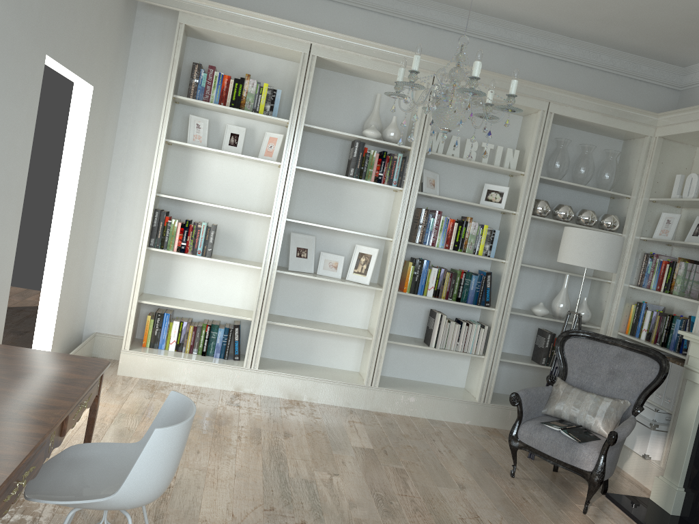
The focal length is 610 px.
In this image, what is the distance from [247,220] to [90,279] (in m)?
1.30

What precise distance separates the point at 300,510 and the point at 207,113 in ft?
10.2

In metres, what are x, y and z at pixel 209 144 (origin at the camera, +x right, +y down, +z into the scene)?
(-1.12, -0.94, 4.84)

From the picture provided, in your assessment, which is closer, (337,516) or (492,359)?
(337,516)

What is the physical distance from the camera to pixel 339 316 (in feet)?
16.9

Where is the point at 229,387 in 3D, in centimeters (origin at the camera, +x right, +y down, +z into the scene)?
(-93, 97, 468)

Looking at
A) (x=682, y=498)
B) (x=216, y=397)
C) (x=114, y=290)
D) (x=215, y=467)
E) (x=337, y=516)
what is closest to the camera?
(x=337, y=516)

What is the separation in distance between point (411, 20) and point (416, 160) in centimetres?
121

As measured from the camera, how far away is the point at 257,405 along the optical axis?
176 inches

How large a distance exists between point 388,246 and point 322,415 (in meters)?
1.46

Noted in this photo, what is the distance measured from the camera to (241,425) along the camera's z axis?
4033 mm

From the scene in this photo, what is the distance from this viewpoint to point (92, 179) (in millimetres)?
4270

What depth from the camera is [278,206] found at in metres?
4.59

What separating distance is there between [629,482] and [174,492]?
128 inches

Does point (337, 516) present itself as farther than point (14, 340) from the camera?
No

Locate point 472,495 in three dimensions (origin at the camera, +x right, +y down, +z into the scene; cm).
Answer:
(74, 141, 364)

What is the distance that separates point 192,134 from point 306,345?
1945mm

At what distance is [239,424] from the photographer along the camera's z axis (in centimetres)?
404

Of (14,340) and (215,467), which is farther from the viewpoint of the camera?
(14,340)

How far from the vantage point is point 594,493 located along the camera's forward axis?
3664mm

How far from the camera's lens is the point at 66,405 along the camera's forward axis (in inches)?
83.8

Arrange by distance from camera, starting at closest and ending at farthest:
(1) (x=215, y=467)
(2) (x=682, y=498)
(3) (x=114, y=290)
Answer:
(1) (x=215, y=467)
(2) (x=682, y=498)
(3) (x=114, y=290)

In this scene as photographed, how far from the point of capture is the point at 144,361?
456 centimetres
